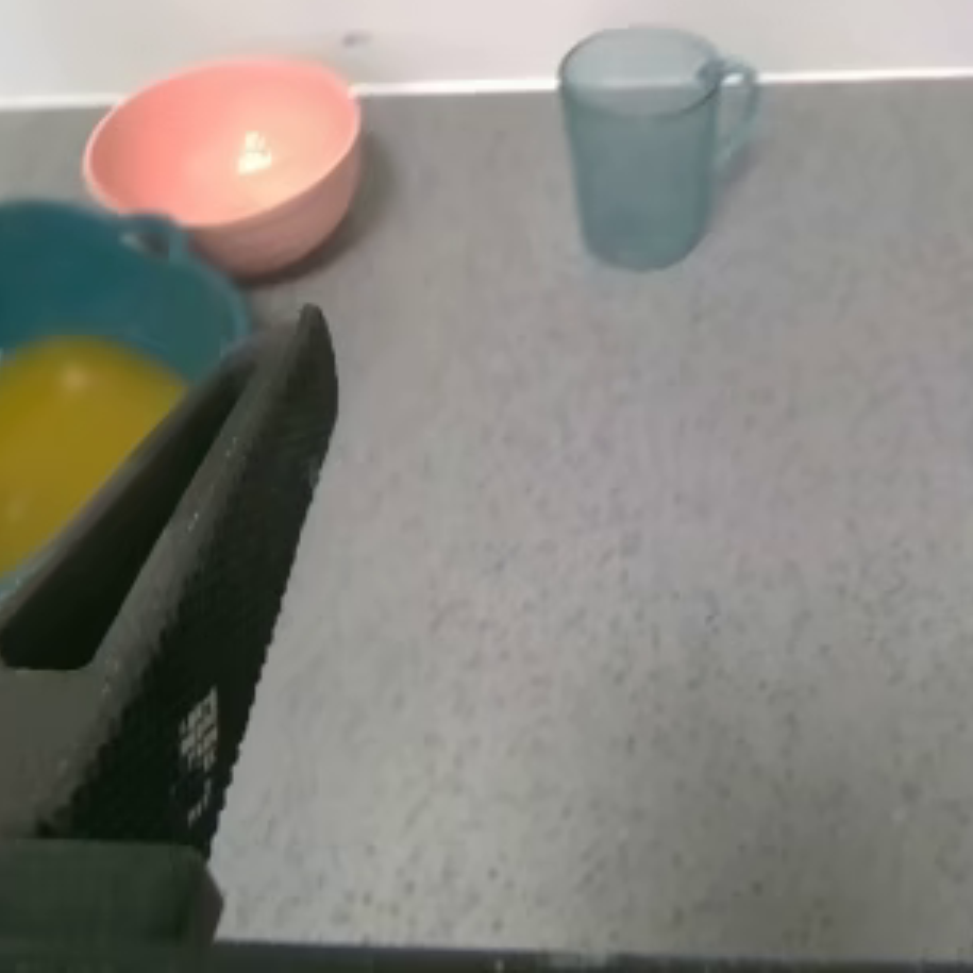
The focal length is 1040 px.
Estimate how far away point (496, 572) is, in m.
0.473
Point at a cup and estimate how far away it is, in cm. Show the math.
Location: (646, 78)
Opposite edges: (658, 30), (658, 266)
Span in the image = 266 - 30 = 236 px
Real span ≈ 12.8 cm
Distance = focal length * real span / span in the image = 1040 * 12.8 / 236 = 56.4 cm
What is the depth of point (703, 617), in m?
0.456
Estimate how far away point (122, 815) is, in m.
0.073
